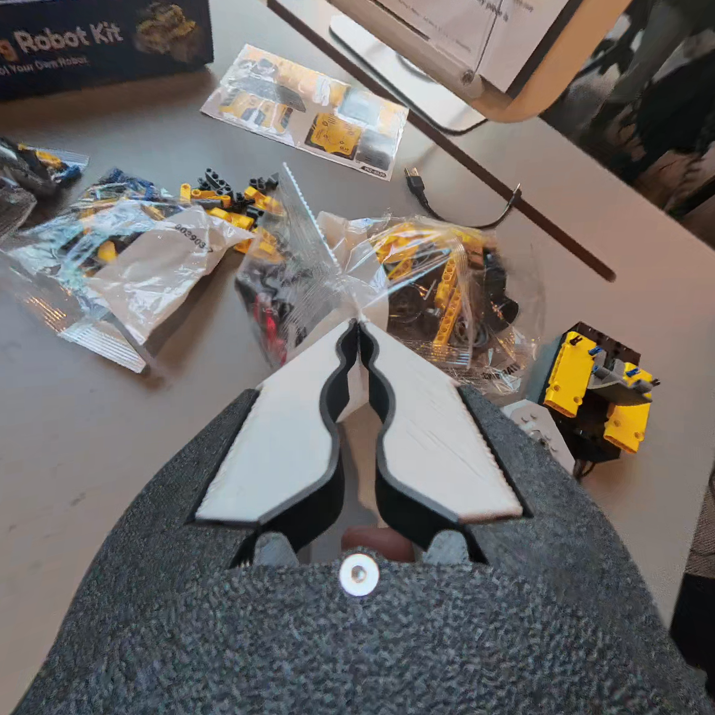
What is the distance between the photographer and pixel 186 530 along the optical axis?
0.203 ft

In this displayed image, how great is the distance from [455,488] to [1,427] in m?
0.263

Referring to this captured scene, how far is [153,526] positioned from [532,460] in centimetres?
7.7

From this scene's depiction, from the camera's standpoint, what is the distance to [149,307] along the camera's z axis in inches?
8.49

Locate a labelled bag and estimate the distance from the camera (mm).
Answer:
[141, 260], 221 mm

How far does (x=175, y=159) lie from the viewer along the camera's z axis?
0.297 meters

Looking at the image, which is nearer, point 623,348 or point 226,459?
point 226,459

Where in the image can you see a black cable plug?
(415, 175)

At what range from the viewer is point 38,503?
0.191 meters

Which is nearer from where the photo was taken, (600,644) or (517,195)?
(600,644)

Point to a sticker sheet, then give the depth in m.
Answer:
(308, 116), 0.354 m

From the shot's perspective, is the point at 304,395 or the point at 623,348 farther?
the point at 623,348

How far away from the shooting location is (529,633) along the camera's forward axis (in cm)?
4.5

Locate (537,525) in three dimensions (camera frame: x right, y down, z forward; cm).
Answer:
(3.3, 3.1, 6.2)

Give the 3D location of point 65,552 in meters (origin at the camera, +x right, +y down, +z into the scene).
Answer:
(-0.157, 0.105, 0.185)

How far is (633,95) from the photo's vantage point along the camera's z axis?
163.6 centimetres

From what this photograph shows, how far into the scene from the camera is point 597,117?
1.777 m

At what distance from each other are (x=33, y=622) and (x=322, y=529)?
207 millimetres

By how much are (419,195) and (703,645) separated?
43.1cm

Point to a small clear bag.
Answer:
[290, 287]

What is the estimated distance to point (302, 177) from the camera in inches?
12.66
